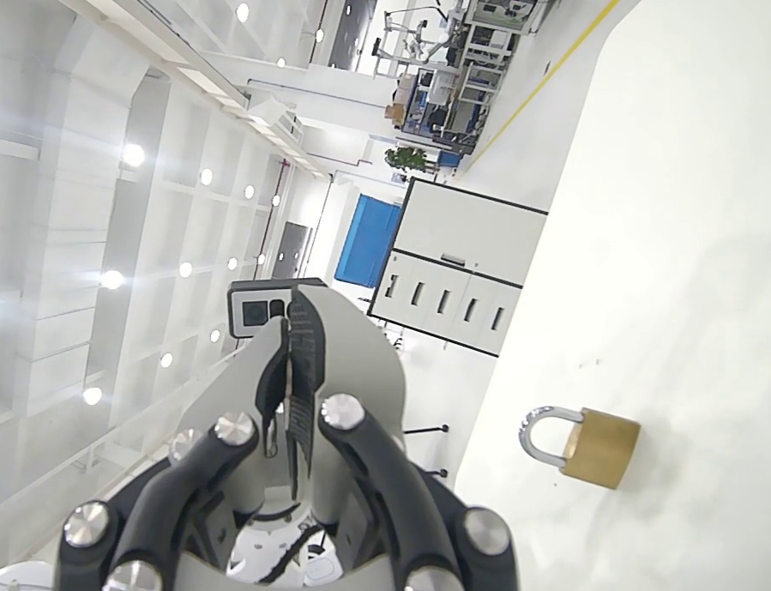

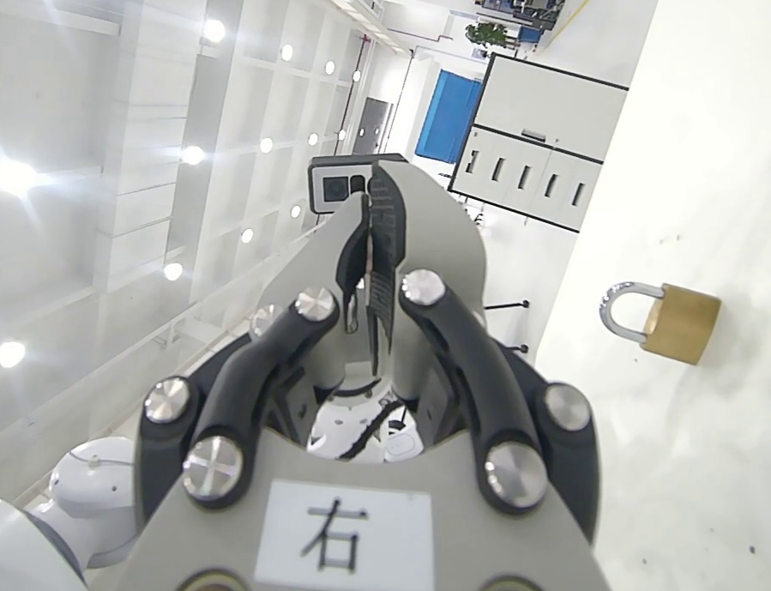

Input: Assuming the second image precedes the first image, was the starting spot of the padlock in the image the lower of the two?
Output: no
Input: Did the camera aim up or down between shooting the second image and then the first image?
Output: up
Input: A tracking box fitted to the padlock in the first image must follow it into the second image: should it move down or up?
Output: up
